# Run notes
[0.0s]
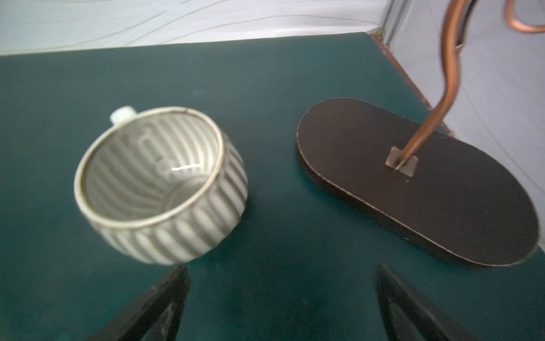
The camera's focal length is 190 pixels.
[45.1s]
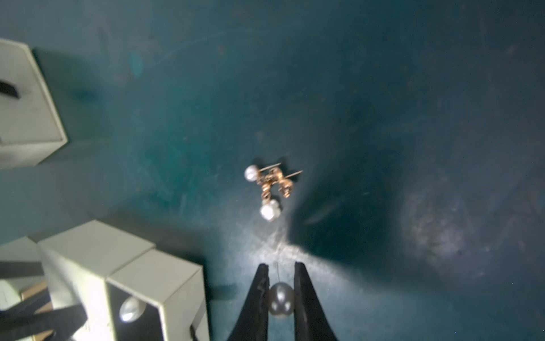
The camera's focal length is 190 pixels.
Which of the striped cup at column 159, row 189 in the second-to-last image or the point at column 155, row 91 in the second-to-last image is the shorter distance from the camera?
the striped cup at column 159, row 189 in the second-to-last image
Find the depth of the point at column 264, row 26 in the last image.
91mm
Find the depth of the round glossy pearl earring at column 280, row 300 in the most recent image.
81mm
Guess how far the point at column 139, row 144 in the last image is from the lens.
138mm
